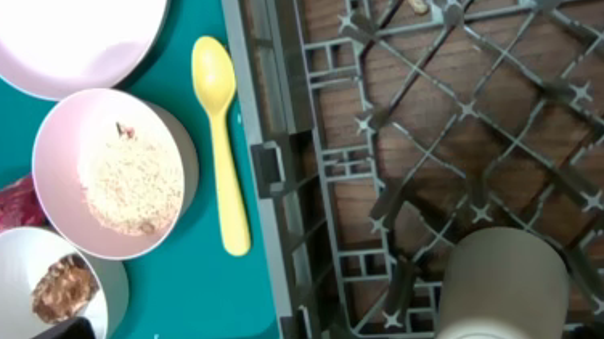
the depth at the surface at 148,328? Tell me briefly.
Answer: Maybe 43.6 centimetres.
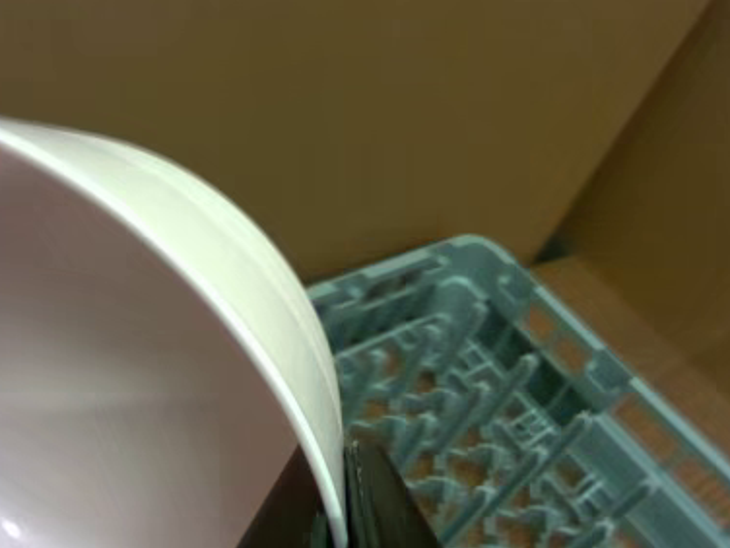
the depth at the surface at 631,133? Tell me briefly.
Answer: Maybe 63.3 centimetres.
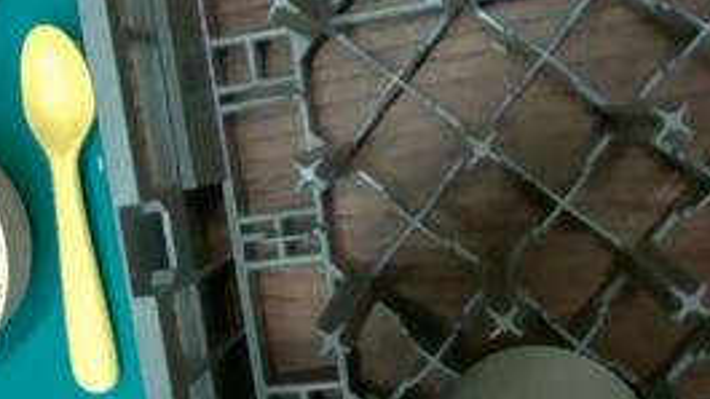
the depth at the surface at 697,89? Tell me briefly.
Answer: Maybe 33.1 centimetres.
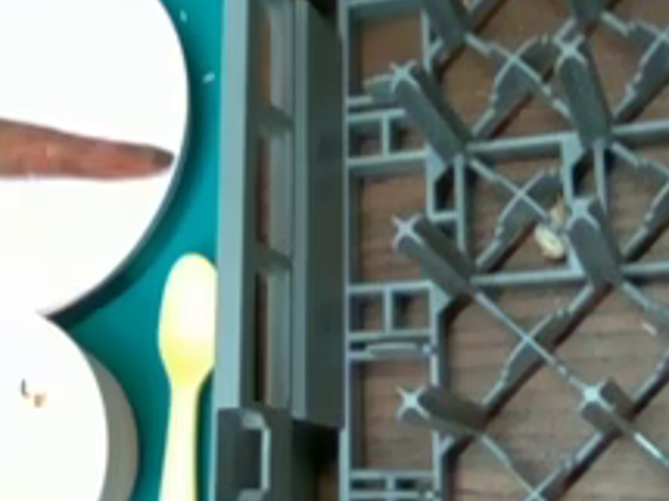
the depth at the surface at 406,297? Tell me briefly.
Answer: Maybe 39.7 centimetres.
